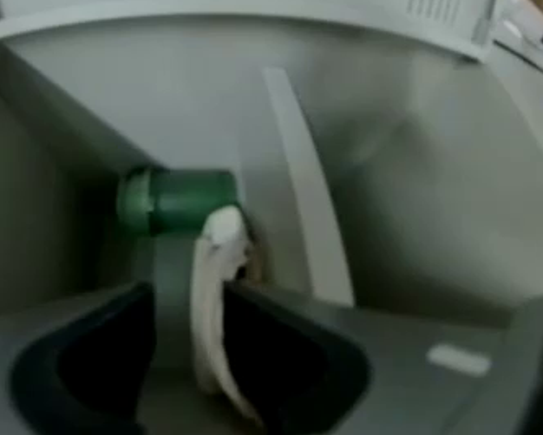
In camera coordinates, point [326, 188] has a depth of 14.7 cm.
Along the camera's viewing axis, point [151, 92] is 17.4 cm out.
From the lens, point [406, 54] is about 19.8 cm away.
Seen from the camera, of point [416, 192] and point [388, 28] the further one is point [416, 192].
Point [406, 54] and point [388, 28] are 6.9 cm apart.
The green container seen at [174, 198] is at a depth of 27.3 cm.
